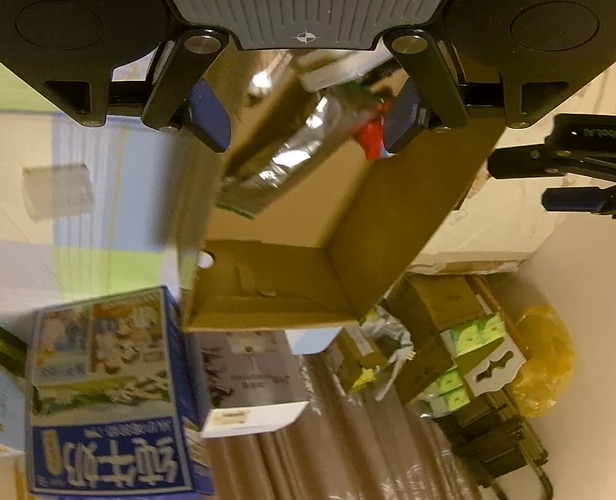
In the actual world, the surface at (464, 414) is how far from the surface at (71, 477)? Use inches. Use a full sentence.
The estimated distance from the surface at (71, 477) to the surface at (464, 414) is 72.7 inches.
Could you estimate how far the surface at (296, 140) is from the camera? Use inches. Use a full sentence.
Along the camera's viewing axis, the surface at (296, 140) is 11.6 inches out.
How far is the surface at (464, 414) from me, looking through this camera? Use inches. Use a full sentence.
The depth of the surface at (464, 414) is 63.4 inches.
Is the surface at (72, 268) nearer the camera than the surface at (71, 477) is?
no
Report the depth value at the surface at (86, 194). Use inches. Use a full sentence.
The depth of the surface at (86, 194) is 12.5 inches.
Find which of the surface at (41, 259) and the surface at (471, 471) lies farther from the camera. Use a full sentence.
As for the surface at (41, 259) and the surface at (471, 471), the farther away is the surface at (471, 471).
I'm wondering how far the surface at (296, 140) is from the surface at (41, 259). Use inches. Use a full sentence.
Measured in 3D, the distance from the surface at (41, 259) to the surface at (296, 140) is 14.0 inches.
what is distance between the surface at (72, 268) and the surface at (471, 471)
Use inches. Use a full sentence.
Measured point to point, the surface at (72, 268) and the surface at (471, 471) are 81.5 inches apart.
